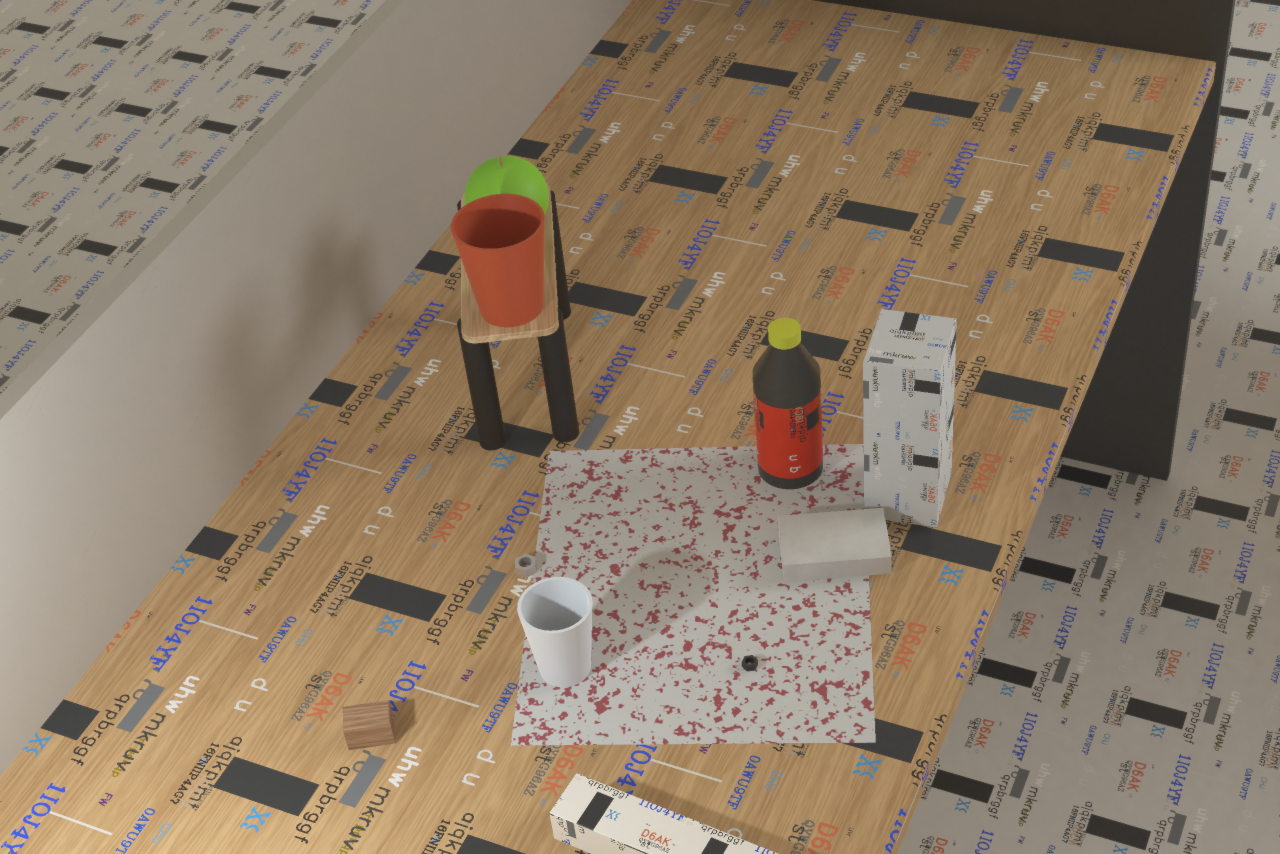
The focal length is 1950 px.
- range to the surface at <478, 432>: 1.96 metres.
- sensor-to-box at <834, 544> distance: 1.80 metres.
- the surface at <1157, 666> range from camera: 2.60 metres.
